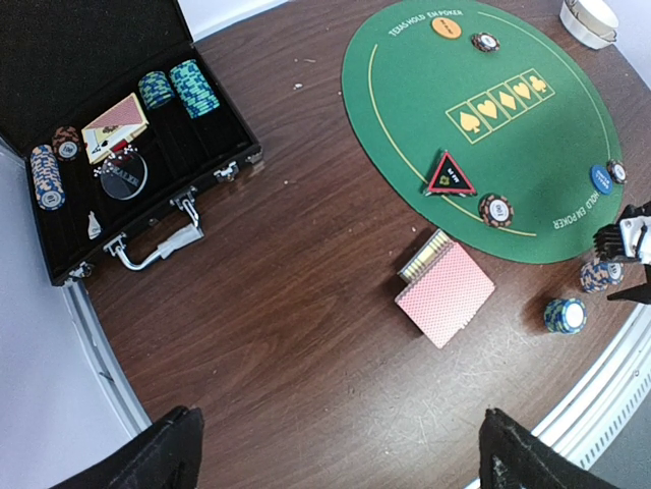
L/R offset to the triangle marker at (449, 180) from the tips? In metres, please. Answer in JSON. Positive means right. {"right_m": 0.13}
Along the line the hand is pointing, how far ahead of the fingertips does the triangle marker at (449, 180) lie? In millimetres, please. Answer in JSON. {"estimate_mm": 318}
